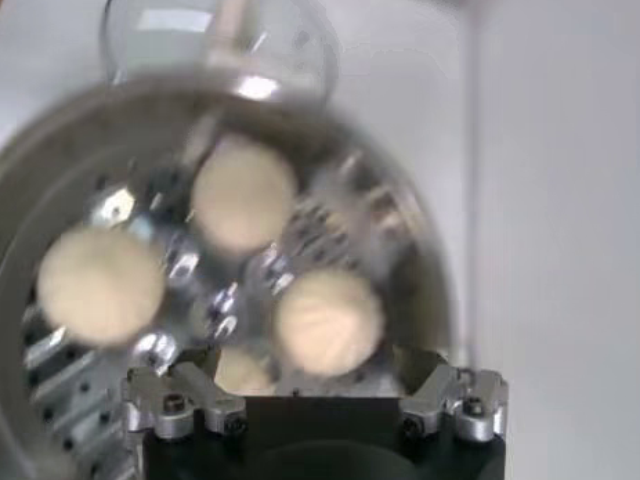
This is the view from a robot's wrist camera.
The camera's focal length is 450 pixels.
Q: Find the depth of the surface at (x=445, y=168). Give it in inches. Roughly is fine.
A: about 24 in
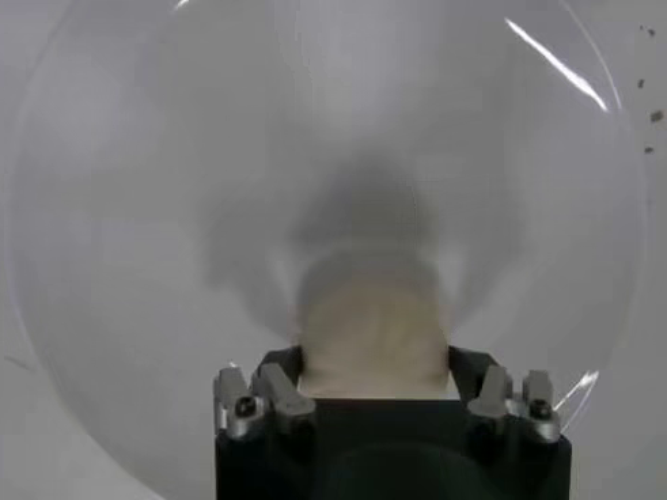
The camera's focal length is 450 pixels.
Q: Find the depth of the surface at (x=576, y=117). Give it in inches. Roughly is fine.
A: about 9 in
